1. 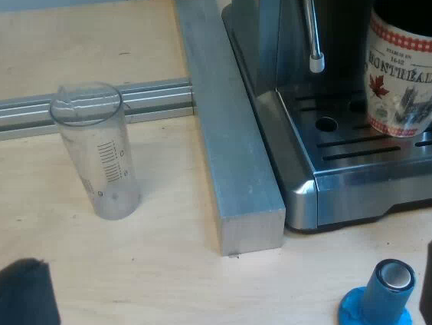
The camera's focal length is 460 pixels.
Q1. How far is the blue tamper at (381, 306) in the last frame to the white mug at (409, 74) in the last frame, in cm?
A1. 16.0 centimetres

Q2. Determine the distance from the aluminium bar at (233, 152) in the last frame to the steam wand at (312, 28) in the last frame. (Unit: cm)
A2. 12.0 centimetres

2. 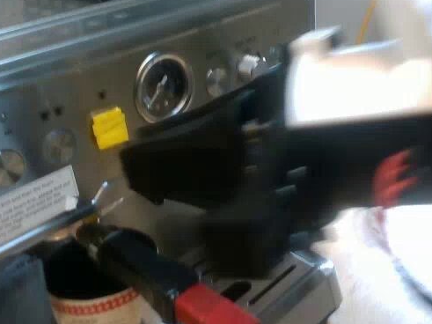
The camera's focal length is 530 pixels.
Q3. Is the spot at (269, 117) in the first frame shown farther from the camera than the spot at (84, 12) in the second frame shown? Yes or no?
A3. Yes

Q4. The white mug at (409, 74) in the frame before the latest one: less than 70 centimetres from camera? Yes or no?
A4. Yes

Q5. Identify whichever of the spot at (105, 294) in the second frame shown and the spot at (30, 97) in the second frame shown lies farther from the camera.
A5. The spot at (105, 294) in the second frame shown

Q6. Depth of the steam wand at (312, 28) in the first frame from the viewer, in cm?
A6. 38.7 centimetres

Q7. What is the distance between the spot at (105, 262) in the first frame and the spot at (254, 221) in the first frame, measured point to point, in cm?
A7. 12.5 centimetres

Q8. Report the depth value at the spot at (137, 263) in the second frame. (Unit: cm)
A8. 31.0 centimetres

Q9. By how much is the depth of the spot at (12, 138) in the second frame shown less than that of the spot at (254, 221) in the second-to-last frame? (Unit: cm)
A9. 7.7 centimetres

